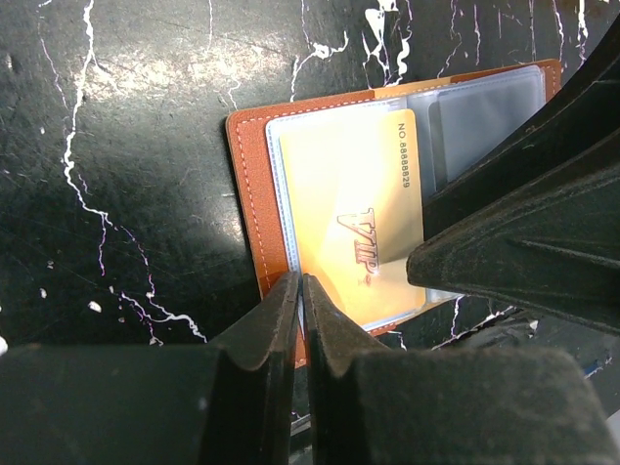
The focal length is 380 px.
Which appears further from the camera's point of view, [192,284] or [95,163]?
[192,284]

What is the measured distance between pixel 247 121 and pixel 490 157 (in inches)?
3.57

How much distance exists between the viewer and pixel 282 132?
13.4 cm

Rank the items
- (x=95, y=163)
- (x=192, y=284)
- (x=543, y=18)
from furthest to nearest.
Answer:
1. (x=543, y=18)
2. (x=192, y=284)
3. (x=95, y=163)

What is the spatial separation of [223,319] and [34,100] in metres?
0.093

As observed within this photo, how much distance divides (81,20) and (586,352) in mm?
341

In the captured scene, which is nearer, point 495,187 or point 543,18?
point 495,187

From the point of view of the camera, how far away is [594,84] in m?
0.125

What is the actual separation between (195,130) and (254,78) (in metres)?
0.028

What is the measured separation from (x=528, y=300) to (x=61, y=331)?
15.4cm

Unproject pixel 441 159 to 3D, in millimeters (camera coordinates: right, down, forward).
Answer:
(55, -30, 160)

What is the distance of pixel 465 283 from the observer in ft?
0.439

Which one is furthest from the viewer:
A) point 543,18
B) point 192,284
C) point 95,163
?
point 543,18

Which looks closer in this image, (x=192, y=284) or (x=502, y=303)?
(x=192, y=284)

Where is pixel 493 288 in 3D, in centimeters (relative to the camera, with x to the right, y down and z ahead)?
(6.3, 1.9, 13.2)

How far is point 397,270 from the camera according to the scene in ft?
0.532

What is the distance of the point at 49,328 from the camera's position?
0.119 metres

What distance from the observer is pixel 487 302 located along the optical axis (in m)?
0.211

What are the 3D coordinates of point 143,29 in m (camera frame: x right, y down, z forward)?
(-0.051, -0.062, 0.116)

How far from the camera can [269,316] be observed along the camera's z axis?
99 millimetres

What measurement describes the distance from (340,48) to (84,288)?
12.5cm

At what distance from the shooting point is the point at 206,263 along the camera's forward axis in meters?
0.138

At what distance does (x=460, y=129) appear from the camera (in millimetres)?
161
